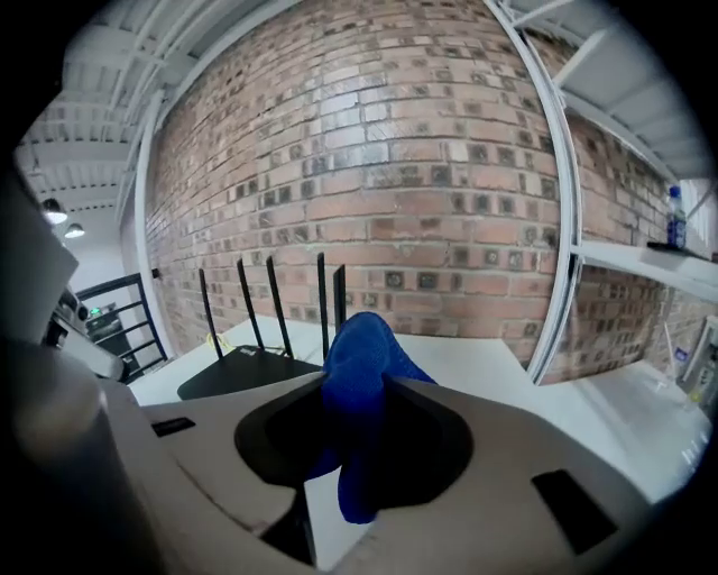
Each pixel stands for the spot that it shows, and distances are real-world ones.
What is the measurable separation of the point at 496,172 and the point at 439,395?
1.580 feet

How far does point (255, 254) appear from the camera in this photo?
21.12 inches

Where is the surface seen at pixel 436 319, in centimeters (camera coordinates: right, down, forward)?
(20.3, 8.7, 41.7)

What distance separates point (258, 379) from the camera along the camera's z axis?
236 millimetres

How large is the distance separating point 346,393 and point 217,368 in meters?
0.33

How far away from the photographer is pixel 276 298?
0.952 ft

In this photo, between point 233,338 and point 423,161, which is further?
point 233,338

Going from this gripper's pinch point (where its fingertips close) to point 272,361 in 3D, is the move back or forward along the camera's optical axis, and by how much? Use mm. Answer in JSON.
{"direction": "forward", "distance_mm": 177}

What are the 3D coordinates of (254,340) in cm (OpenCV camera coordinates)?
(-30.0, 15.5, 42.5)

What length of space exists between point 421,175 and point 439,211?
0.10 m

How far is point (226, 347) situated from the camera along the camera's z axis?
14.90 inches

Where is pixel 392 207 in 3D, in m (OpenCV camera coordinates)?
(0.078, -0.191, 0.382)

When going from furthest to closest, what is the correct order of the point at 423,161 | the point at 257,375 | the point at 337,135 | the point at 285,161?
1. the point at 285,161
2. the point at 337,135
3. the point at 423,161
4. the point at 257,375

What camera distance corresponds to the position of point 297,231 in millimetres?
468

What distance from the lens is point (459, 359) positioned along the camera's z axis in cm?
32.6

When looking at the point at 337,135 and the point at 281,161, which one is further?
the point at 281,161

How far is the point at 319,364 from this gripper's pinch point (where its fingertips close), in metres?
0.28

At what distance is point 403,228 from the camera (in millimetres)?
388

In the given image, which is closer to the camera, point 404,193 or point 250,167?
point 404,193

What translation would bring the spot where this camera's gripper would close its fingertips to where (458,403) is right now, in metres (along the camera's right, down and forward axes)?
(0.048, -0.004, -0.051)

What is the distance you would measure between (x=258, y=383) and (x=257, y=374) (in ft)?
0.08

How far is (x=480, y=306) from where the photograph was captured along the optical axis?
37.7cm

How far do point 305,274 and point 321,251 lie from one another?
91 mm

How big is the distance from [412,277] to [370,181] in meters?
0.26

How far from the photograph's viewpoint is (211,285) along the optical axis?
0.67 meters

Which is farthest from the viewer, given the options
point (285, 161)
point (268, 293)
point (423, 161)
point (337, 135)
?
point (268, 293)

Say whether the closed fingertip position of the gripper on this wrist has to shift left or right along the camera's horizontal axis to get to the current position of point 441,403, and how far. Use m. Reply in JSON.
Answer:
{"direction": "right", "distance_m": 0.041}
